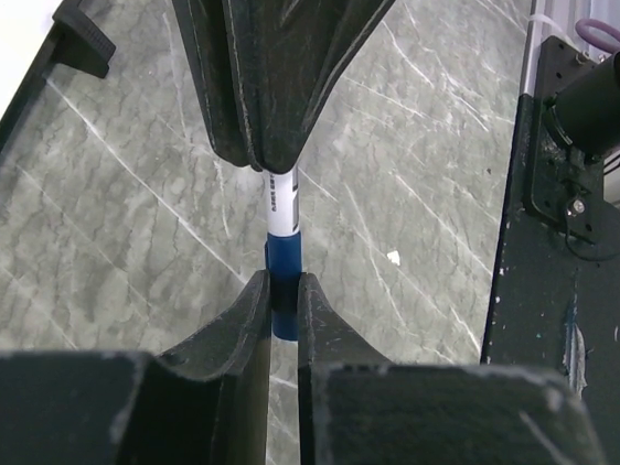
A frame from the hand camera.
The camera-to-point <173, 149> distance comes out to 23.8 cm.
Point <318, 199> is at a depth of 26.0 cm.
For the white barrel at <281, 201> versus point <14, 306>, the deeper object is point <14, 306>.
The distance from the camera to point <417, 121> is 31.2 cm.
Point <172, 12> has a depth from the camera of 26.9 cm.
